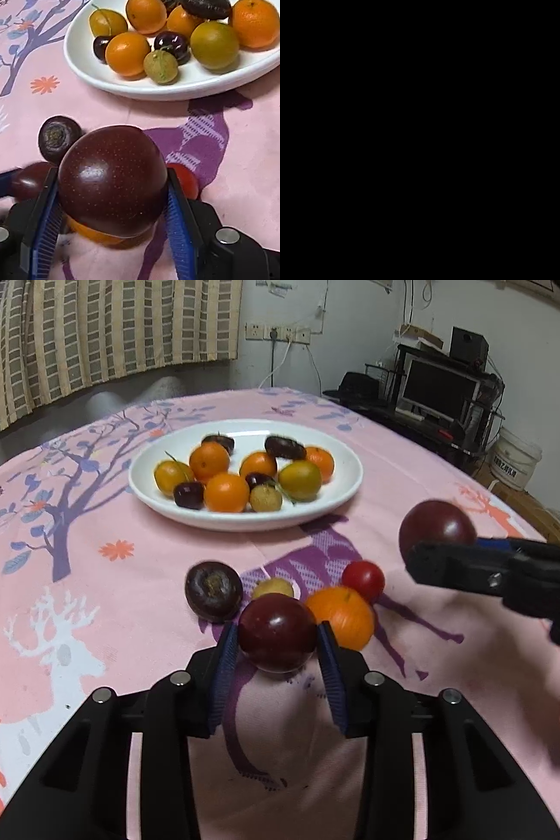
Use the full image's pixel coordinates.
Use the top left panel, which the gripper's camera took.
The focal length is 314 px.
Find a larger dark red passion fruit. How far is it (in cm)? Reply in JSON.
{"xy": [113, 179], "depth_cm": 10.1}
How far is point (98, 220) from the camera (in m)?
0.102
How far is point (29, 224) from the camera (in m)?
0.085
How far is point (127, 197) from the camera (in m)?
0.100
